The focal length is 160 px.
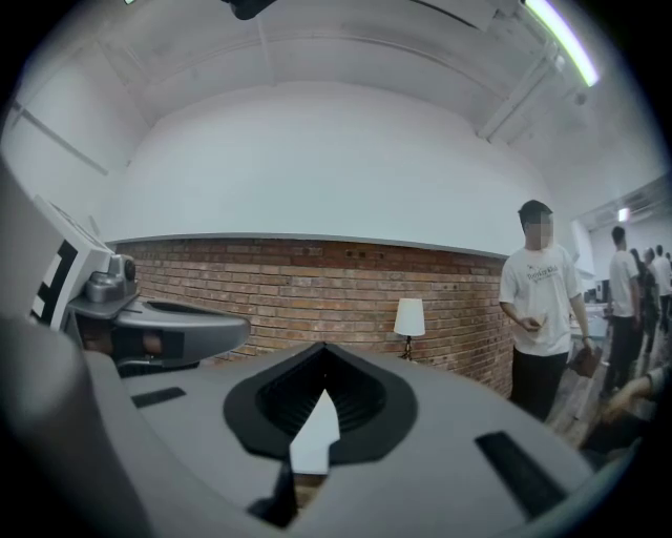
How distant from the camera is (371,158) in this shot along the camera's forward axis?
0.83 meters

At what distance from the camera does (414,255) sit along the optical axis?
0.91 metres

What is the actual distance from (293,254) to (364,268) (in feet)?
1.34

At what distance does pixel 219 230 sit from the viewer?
2.372ft

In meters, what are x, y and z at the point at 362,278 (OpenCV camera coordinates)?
(0.185, 0.057, 0.872)

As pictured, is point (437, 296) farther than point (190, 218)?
Yes

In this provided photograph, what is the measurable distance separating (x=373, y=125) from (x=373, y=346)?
1.46 metres

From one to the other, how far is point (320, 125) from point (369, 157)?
1.328 ft

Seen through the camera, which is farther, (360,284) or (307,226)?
(360,284)

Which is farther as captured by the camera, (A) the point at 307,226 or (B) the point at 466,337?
(B) the point at 466,337

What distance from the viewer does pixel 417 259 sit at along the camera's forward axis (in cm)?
90.4

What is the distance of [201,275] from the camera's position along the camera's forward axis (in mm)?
830

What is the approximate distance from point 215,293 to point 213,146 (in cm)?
98.6

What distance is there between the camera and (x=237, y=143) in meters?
0.78

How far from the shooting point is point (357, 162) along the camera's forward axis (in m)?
0.82

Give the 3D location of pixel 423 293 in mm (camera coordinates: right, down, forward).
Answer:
(571, 151, 875)

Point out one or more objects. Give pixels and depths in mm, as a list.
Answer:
- table lamp (408, 316): 696 mm

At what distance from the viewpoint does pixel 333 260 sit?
0.88 m
